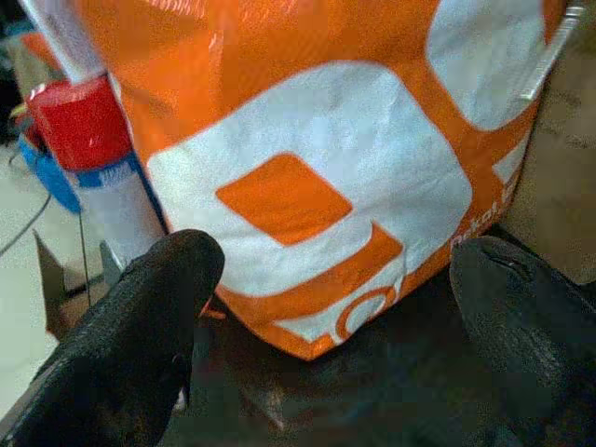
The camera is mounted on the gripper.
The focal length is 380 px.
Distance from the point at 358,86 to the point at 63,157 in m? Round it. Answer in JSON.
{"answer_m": 0.21}

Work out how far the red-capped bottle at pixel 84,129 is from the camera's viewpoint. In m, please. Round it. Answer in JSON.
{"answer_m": 0.24}

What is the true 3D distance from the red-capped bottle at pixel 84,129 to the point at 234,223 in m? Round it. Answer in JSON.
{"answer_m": 0.12}

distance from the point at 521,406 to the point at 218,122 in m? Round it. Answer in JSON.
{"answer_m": 0.15}

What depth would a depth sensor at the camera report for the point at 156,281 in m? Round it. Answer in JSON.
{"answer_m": 0.07}

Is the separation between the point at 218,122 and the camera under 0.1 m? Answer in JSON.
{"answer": false}

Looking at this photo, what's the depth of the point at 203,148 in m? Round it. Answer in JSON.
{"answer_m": 0.18}

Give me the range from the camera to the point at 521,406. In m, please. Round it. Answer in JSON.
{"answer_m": 0.07}

